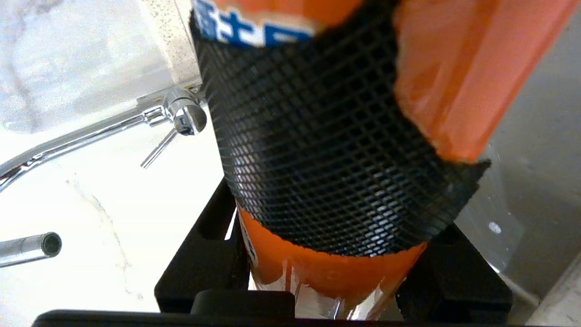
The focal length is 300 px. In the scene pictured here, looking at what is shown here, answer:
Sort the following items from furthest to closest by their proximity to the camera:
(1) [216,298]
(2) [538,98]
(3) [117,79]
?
(3) [117,79] → (2) [538,98] → (1) [216,298]

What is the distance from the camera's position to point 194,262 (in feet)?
0.27

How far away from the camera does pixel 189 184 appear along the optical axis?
569 millimetres

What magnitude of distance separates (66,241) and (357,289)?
0.63 metres

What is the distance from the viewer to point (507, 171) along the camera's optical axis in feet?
1.11

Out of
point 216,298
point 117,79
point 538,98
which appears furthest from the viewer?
point 117,79

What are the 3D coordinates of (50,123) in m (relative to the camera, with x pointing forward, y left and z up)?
(0.426, 0.350, 0.065)

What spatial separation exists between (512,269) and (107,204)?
2.098ft

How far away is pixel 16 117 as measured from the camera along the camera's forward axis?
41.0cm

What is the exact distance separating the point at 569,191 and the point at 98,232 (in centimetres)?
69.0

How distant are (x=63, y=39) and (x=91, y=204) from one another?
0.27m

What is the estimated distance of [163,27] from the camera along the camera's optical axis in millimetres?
428

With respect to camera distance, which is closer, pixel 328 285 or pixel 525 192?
pixel 328 285

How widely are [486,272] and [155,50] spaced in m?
0.48

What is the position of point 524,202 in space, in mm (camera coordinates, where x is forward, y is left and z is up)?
(335, -269, -40)

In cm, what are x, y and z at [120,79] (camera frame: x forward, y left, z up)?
(42.9, 24.9, 13.0)

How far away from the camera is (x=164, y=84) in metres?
0.45

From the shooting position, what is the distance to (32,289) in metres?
0.56

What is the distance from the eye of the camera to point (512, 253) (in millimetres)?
378

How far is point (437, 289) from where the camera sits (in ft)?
0.25

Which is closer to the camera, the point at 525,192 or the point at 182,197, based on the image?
the point at 525,192

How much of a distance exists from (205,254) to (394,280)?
0.05m

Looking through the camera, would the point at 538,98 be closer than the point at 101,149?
Yes
